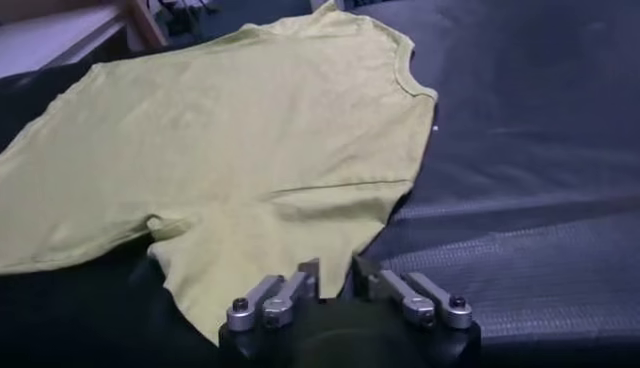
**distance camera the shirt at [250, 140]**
approx. 0.350 metres

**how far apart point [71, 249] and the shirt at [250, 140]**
approx. 0.192 metres

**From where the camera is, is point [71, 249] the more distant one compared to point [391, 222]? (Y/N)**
Y

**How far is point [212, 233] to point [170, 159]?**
approx. 0.131 metres

